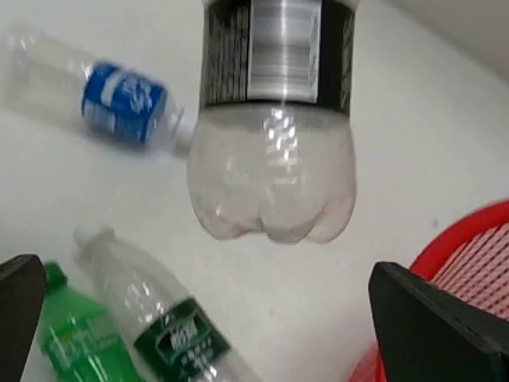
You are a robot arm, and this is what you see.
Q1. Would you say the dark green label seen at (x=181, y=342) is wider than 3.5cm?
A1. yes

Q2. Please tell me the depth of the all-green bottle seen at (x=80, y=339) as seen from the camera.
A2. ~43.1cm

Q3. distance from camera to the dark green label seen at (x=181, y=342)?
A3. ~43.2cm

